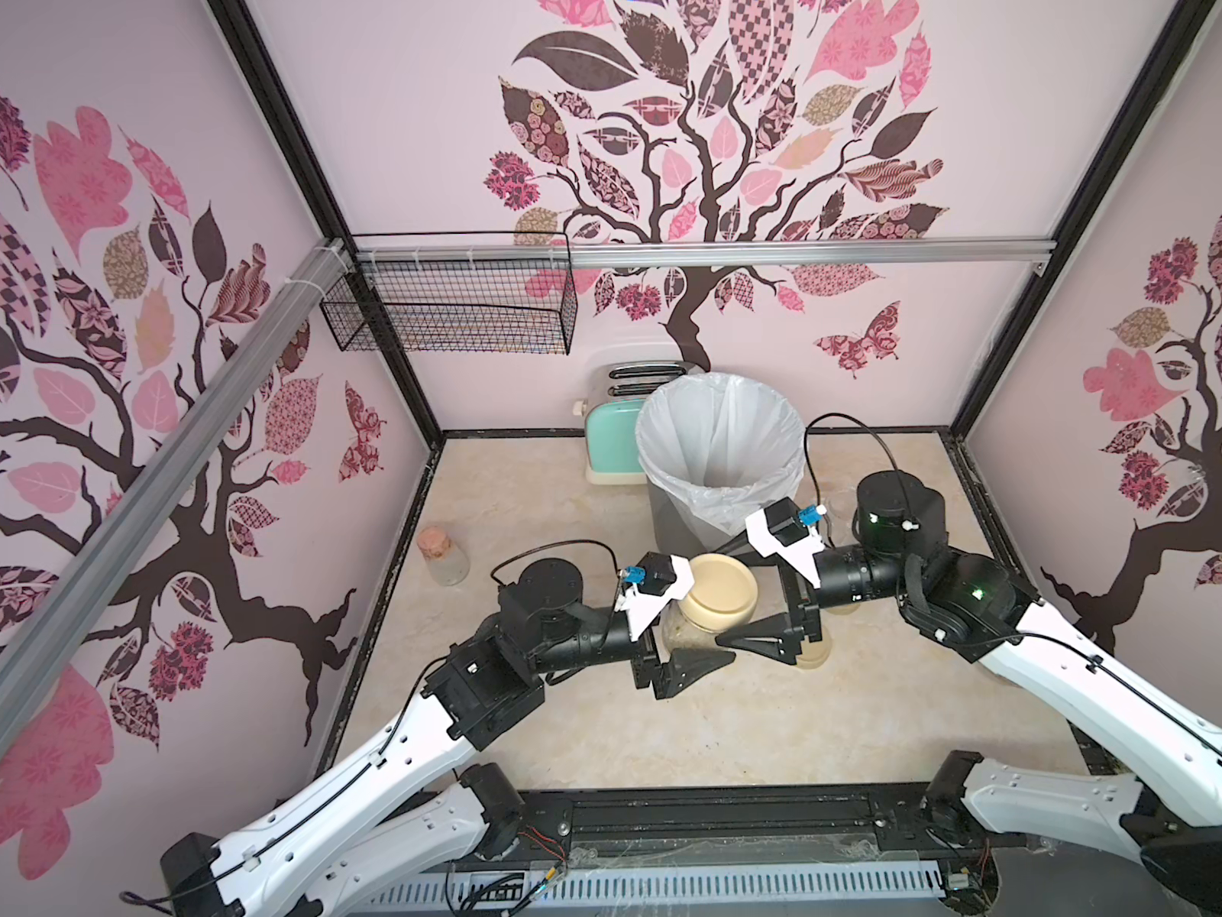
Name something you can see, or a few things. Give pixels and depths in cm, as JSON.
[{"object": "small jar pink lid", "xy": [445, 558], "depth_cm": 93.8}, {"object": "mint green toaster", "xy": [612, 418], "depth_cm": 102.5}]
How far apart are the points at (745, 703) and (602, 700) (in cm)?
22.5
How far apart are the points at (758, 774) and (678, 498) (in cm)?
41.6
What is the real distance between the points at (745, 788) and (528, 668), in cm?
45.7
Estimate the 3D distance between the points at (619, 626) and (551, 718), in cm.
40.1
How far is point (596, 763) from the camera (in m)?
0.811
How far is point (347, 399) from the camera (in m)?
0.956
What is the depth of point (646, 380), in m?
1.065
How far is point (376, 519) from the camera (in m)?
1.036
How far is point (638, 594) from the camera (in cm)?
51.2
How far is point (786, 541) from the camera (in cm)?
48.7
